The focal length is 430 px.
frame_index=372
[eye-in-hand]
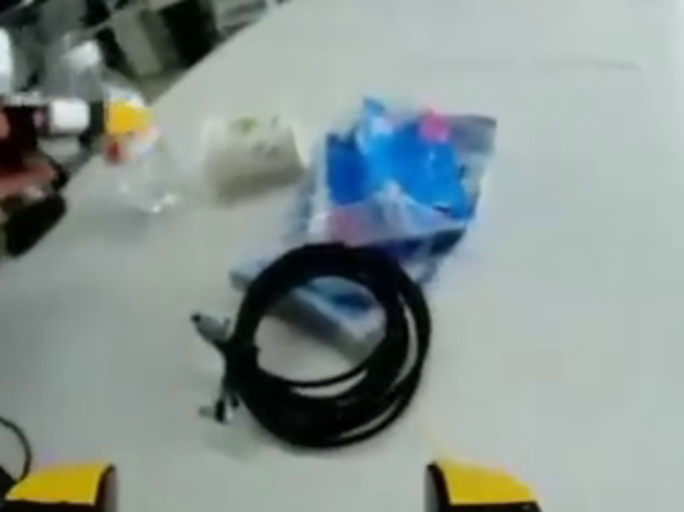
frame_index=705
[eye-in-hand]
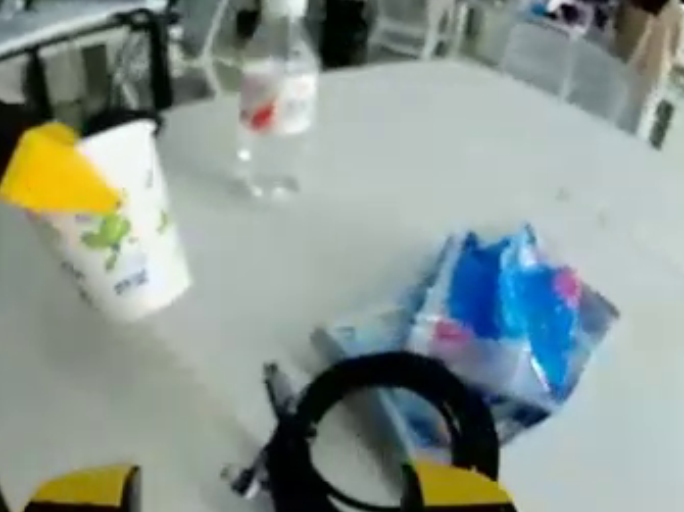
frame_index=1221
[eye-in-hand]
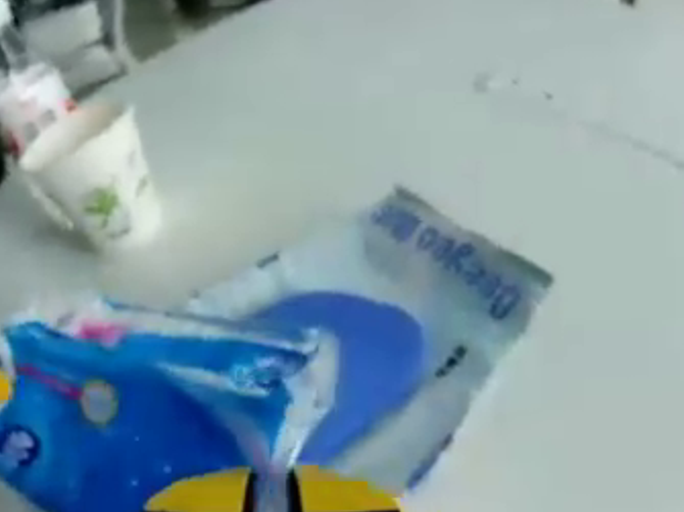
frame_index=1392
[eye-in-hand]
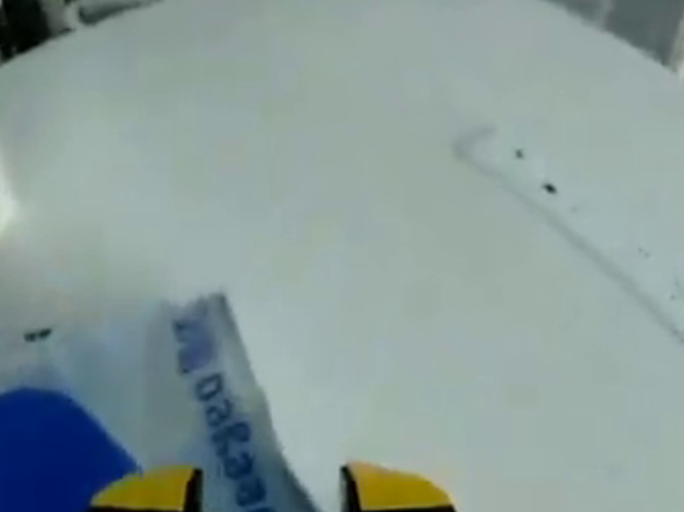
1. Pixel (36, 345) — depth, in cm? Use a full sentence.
Pixel (36, 345) appears at a camera distance of 13.9 centimetres.
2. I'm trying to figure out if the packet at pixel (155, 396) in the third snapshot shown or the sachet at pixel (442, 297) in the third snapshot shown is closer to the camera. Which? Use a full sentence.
When the packet at pixel (155, 396) in the third snapshot shown and the sachet at pixel (442, 297) in the third snapshot shown are compared by distance to the camera, the closer is the packet.
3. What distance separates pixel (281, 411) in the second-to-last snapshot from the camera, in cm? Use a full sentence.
In camera coordinates, pixel (281, 411) in the second-to-last snapshot has a depth of 12.9 centimetres.
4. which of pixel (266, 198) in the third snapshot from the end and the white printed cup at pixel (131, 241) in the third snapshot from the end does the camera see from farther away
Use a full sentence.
Given pixel (266, 198) in the third snapshot from the end and the white printed cup at pixel (131, 241) in the third snapshot from the end, the farther one from the lens is pixel (266, 198) in the third snapshot from the end.
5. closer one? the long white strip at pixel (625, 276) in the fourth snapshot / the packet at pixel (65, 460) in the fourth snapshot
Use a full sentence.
Between the long white strip at pixel (625, 276) in the fourth snapshot and the packet at pixel (65, 460) in the fourth snapshot, the one closer to the camera is the packet.
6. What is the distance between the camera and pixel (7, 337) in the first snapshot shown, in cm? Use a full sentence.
Along the camera's viewing axis, pixel (7, 337) in the first snapshot shown is 31.3 centimetres out.
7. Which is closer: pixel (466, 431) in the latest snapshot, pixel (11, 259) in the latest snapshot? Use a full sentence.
Between pixel (466, 431) in the latest snapshot and pixel (11, 259) in the latest snapshot, the one that comes first in depth is pixel (466, 431) in the latest snapshot.
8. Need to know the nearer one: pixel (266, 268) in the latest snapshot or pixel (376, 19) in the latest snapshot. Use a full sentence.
Comparing pixel (266, 268) in the latest snapshot with pixel (376, 19) in the latest snapshot, the nearer to the camera is pixel (266, 268) in the latest snapshot.
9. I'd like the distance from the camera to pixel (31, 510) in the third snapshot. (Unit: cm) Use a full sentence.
Pixel (31, 510) in the third snapshot lies at roughly 13.4 centimetres from the camera.
